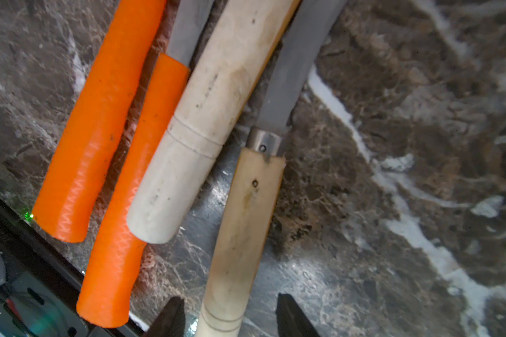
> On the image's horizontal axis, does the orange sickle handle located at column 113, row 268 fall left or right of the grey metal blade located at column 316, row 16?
left
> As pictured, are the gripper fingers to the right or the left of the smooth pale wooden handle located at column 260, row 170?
left
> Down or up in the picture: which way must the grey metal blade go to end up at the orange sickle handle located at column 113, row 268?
down
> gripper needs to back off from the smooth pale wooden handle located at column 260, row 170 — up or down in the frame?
down
